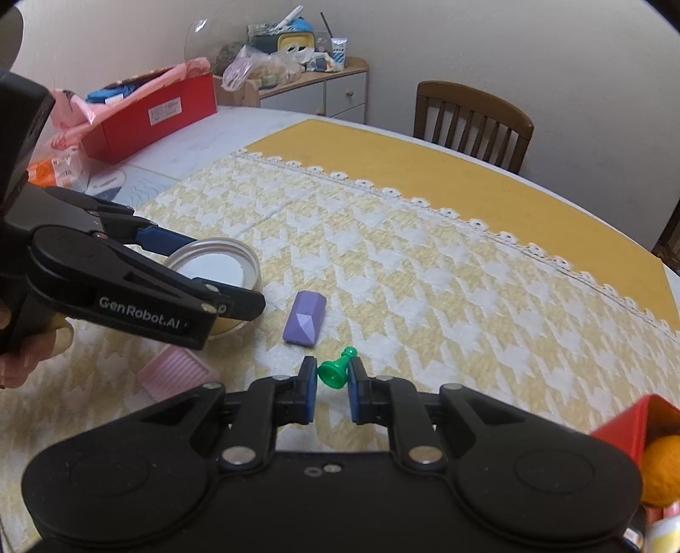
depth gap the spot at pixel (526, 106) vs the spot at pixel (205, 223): 47cm
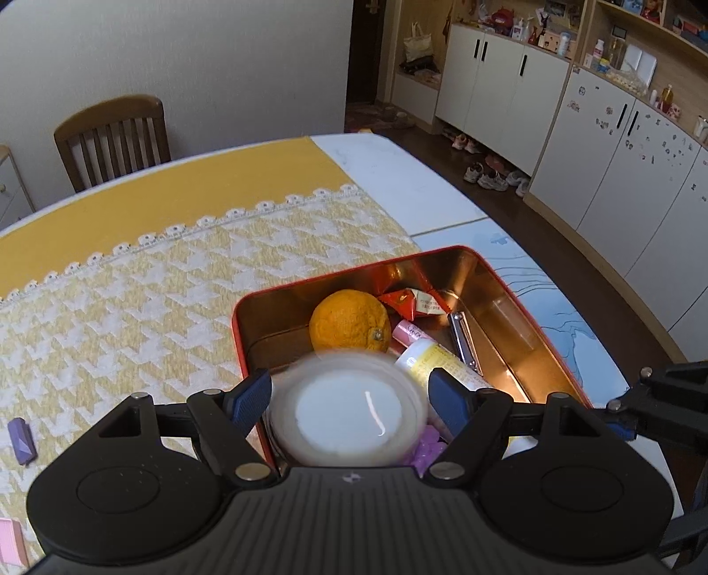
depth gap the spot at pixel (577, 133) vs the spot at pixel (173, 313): 107cm
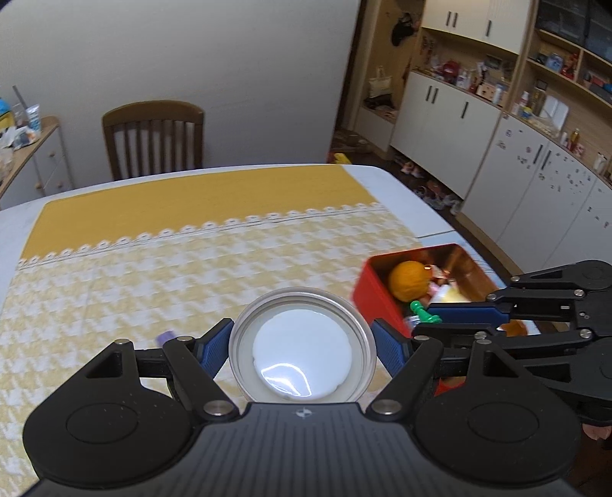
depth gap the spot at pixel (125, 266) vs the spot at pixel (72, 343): 10cm
